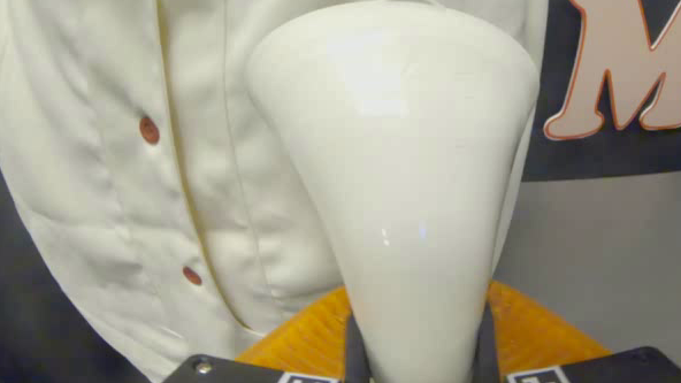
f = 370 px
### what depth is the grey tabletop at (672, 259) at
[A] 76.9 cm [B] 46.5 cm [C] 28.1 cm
C

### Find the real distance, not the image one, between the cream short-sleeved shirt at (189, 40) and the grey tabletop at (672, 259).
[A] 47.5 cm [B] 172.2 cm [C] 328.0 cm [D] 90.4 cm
A

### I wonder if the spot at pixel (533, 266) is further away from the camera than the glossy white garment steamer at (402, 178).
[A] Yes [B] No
A

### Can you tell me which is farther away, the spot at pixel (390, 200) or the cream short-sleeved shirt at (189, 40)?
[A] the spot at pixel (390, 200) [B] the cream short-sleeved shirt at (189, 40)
B

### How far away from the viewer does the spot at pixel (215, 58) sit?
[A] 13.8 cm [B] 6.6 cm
A

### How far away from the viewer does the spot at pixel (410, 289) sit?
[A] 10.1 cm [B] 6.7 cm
A

